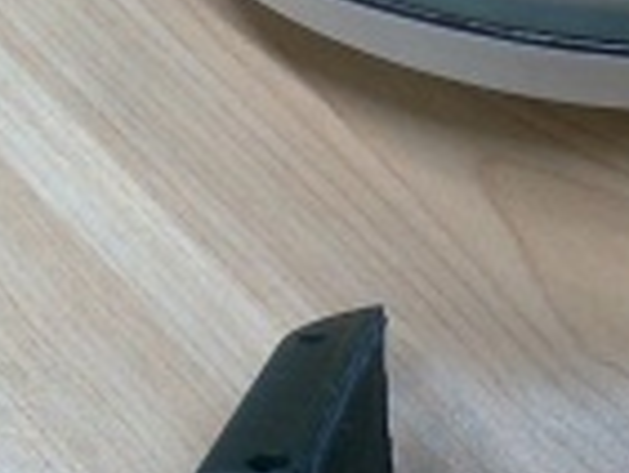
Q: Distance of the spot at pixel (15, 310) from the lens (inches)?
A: Approx. 5.2 in.
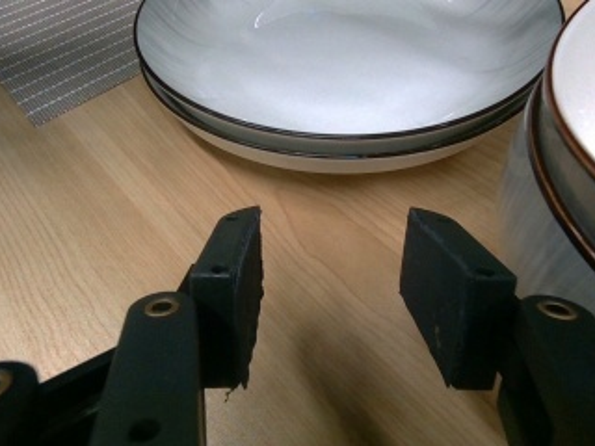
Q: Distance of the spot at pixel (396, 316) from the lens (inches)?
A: Approx. 5.2 in.
